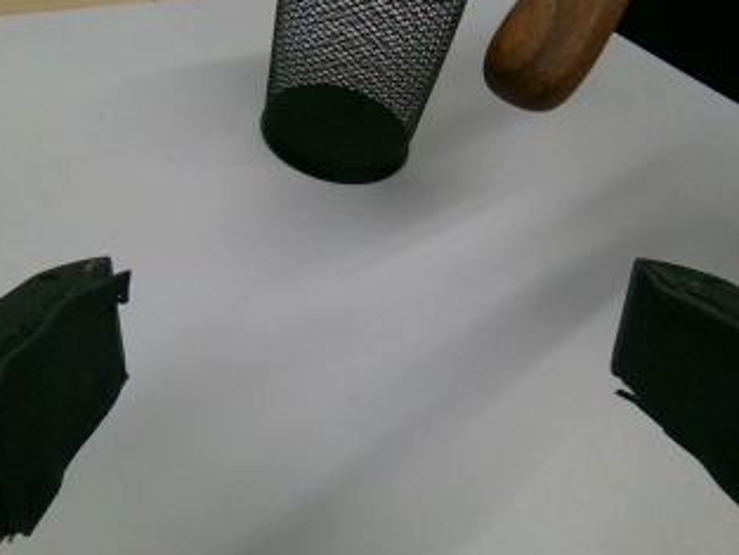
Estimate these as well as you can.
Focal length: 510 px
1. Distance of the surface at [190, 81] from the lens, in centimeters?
Looks like 29 cm.
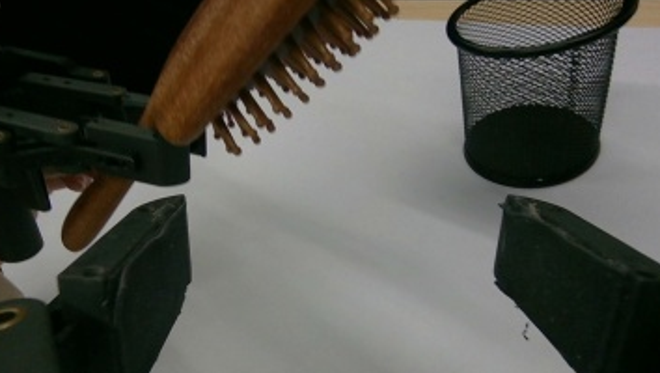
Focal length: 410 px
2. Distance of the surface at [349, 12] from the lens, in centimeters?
Looks like 11 cm.
